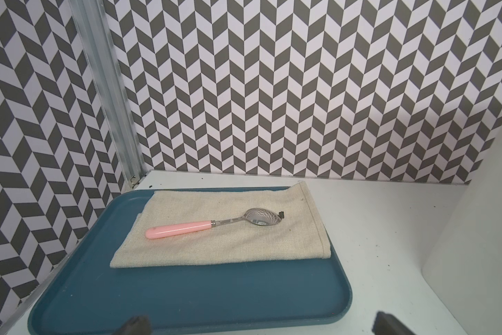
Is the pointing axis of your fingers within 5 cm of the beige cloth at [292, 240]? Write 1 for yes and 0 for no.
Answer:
0
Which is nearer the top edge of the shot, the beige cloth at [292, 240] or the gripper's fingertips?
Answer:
The beige cloth at [292, 240].
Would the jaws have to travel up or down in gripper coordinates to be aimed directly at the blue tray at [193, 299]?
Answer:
Down.
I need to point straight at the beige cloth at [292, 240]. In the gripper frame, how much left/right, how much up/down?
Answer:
Right: 5.4 cm / down: 10.2 cm.
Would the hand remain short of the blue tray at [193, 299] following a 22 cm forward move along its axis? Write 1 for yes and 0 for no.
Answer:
0
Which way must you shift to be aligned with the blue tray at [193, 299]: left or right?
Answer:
Left.
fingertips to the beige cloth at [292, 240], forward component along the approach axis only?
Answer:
17.2 cm.
